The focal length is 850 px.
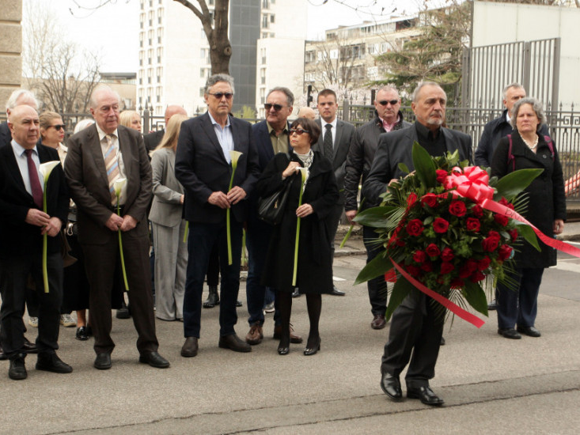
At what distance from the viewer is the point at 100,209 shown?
6.45m

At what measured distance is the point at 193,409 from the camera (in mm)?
5509

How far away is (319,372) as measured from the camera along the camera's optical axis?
21.3 feet

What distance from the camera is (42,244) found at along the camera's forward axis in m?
6.29

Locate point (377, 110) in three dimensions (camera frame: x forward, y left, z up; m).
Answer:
(8.66, -0.88, 1.09)

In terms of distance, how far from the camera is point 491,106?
1575cm

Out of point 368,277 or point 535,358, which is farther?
point 535,358

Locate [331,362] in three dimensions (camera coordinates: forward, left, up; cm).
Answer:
(681, -33, -116)

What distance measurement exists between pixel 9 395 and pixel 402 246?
2.87 m

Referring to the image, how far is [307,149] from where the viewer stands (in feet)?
23.7

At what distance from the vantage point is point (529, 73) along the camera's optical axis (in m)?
16.8

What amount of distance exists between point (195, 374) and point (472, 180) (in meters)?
2.59

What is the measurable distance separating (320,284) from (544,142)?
99.2 inches

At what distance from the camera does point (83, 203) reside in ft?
21.2

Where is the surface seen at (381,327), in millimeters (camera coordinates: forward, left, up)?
(8116, -872, -1051)

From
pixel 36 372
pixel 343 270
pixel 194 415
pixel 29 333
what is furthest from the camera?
pixel 343 270

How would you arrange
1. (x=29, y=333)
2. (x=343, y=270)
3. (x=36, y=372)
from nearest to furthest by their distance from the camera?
(x=36, y=372) < (x=29, y=333) < (x=343, y=270)

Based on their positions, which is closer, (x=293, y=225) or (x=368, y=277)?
(x=368, y=277)

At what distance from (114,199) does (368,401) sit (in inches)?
99.9

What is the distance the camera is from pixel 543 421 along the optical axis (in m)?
5.38

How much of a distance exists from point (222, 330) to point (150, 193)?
1370 millimetres

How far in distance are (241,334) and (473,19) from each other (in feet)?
43.0
